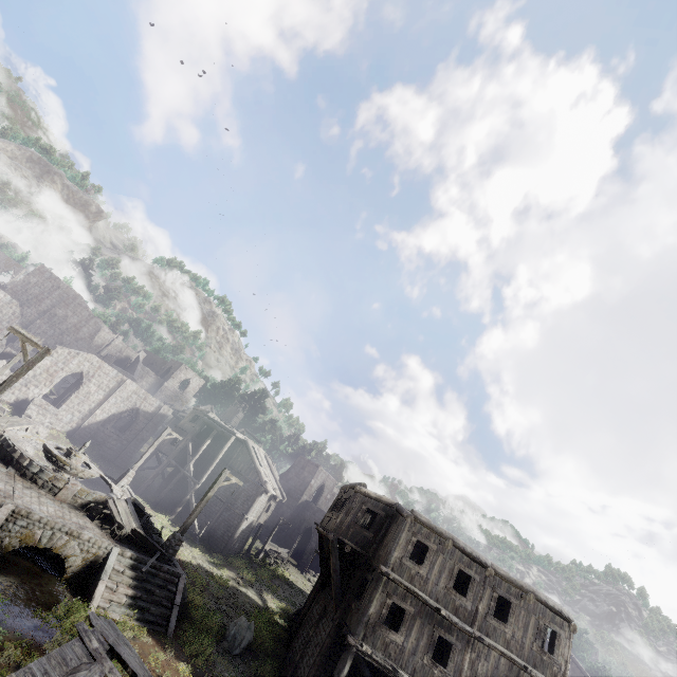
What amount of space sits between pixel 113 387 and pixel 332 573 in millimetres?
31407

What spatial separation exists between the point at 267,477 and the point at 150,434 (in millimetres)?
14909

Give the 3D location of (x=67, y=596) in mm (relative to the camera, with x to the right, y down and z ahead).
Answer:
(-9938, 9434, 12398)

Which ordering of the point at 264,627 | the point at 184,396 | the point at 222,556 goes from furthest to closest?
the point at 184,396
the point at 222,556
the point at 264,627

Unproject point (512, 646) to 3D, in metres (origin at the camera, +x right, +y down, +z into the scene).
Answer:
(7.75, 13.74, 15.08)

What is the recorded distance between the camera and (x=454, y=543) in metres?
16.5

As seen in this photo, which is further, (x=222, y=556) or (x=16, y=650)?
(x=222, y=556)

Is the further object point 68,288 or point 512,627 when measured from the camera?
point 68,288

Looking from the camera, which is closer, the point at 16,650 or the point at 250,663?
the point at 16,650

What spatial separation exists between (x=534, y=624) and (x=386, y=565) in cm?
743

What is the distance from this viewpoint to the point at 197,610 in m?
18.0

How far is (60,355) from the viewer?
3319cm

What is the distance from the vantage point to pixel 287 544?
4272 centimetres

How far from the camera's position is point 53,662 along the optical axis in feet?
18.0

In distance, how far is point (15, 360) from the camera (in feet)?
64.8

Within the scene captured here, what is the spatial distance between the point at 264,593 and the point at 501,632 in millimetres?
19046

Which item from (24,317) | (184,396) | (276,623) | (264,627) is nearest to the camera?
(264,627)

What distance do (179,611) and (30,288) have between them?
164 feet

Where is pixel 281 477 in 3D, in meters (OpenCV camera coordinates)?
(-8.07, 19.83, 48.25)

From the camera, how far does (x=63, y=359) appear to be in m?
33.4

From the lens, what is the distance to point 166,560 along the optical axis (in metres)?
16.2

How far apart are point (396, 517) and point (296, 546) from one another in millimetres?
34038

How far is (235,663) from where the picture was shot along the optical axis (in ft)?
51.0
